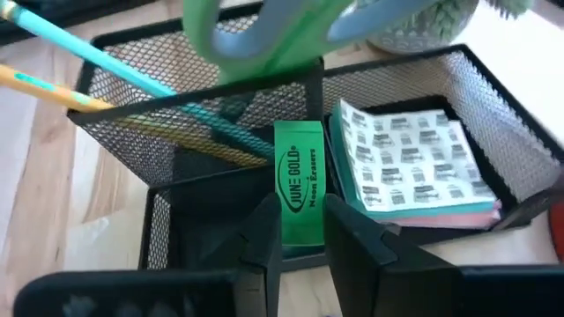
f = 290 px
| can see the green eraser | Yes |
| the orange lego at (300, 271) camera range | Orange lego not visible |
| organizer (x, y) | (168, 132) |
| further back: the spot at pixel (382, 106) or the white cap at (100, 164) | No white cap in this image |
